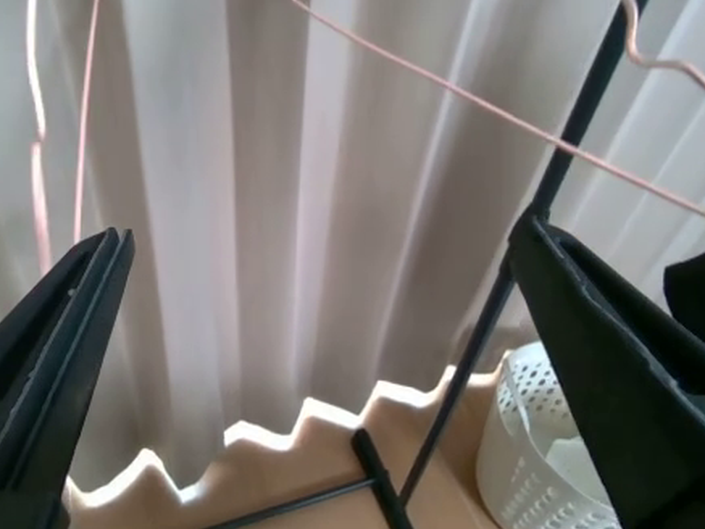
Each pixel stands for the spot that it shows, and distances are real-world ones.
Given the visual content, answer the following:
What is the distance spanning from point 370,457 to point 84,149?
952 mm

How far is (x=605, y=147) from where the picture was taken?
990mm

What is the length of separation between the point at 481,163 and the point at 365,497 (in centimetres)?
77.5

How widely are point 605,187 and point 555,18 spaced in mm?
426

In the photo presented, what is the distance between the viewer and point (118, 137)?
577mm

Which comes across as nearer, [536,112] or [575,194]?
[536,112]

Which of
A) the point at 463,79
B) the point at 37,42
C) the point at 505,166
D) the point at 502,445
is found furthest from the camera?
the point at 502,445

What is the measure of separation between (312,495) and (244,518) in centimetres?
15.8

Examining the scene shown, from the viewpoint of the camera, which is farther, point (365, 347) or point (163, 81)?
point (365, 347)

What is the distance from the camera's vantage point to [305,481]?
1.219 m

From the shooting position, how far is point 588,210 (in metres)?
1.123

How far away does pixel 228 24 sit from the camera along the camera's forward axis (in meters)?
0.623

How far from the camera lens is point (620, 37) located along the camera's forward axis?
0.479 m

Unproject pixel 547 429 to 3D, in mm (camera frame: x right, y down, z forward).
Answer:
(465, 399, 1346)

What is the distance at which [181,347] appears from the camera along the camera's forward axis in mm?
816

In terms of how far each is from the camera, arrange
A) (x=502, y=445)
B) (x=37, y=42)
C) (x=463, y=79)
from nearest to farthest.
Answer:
(x=37, y=42)
(x=463, y=79)
(x=502, y=445)

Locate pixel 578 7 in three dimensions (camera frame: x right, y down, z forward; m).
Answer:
(0.303, -0.350, 0.762)

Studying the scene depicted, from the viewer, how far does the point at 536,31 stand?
2.573ft

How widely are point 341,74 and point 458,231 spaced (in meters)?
0.437

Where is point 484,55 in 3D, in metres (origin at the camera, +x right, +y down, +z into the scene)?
(0.191, -0.307, 0.806)

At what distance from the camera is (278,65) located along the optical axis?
25.52 inches

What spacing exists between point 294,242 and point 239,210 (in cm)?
10.0

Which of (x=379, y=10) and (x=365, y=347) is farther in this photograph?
(x=365, y=347)
